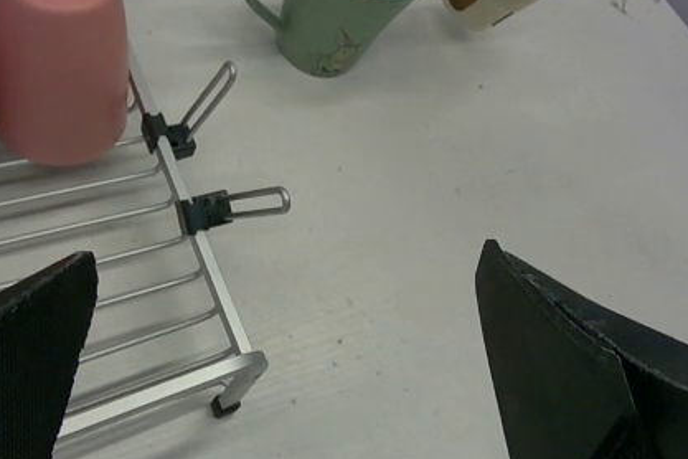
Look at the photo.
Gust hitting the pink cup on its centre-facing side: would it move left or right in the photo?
left
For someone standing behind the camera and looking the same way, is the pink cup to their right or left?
left
